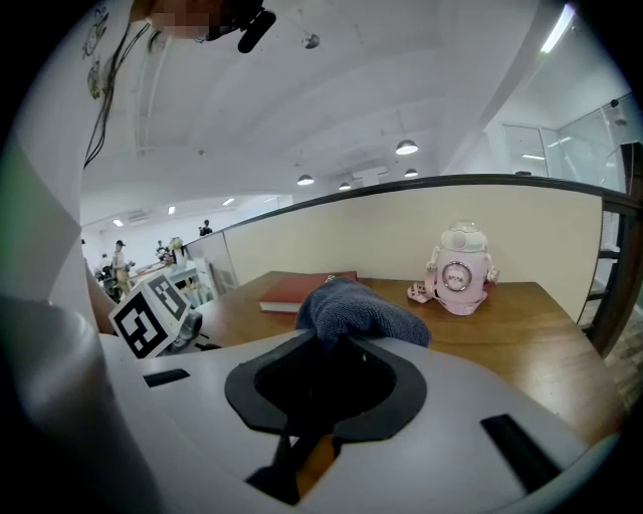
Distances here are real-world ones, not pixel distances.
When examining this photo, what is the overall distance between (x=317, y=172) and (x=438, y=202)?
19.454 feet

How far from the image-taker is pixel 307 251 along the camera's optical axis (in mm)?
570

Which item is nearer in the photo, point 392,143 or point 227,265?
point 227,265

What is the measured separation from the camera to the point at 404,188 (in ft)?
1.158

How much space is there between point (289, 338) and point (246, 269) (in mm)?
934

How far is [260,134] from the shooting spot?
10.039ft

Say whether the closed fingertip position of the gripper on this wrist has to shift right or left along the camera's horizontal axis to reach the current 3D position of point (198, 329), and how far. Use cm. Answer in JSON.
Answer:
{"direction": "left", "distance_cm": 16.9}

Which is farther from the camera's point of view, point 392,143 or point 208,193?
point 392,143

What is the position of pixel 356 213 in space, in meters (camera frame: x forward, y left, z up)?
(0.435, -0.079, 0.124)

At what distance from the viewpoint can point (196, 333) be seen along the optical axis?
151 mm

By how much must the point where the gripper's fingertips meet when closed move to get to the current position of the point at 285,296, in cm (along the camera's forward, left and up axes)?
(26.6, 10.4, -5.3)

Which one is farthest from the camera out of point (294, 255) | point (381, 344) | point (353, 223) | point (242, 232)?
point (242, 232)

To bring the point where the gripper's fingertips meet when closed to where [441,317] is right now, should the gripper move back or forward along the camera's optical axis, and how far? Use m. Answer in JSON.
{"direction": "forward", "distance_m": 0.135}

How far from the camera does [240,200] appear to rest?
4.693m

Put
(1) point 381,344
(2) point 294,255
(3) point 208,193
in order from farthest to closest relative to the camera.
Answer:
(3) point 208,193 > (2) point 294,255 > (1) point 381,344

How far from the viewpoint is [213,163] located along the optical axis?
306.5 centimetres

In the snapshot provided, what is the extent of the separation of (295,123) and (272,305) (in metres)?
4.280

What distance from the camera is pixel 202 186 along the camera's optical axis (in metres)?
3.092

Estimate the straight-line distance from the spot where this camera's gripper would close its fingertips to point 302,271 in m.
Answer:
0.517

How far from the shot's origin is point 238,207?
4.811 metres

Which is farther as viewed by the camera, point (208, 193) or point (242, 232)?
point (208, 193)

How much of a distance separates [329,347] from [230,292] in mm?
597

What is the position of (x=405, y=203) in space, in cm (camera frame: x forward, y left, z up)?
(35.8, -19.6, 13.5)

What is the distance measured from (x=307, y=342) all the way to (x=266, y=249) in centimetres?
69.2

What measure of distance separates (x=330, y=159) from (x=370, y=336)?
226.85 inches

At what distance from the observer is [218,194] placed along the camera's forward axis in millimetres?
3542

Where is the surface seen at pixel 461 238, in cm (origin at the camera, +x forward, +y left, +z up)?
(21.6, -23.2, 3.0)
